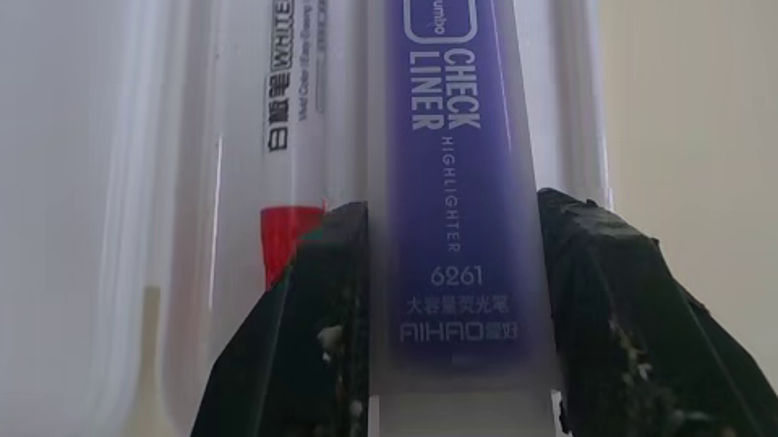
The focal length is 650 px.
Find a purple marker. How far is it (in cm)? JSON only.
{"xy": [459, 306], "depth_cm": 8.0}
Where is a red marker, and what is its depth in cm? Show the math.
Location: (294, 88)
Opposite edges: (269, 44), (324, 46)
Span in the image = sqrt((324 - 269)^2 + (46 - 44)^2) = 55 px
True span: about 1.2 cm
Distance from the camera = focal length * true span / span in the image = 650 * 1.2 / 55 = 14.2 cm
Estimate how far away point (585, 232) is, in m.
0.076
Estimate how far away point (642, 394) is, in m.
0.060
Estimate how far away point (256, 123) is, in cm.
13.9
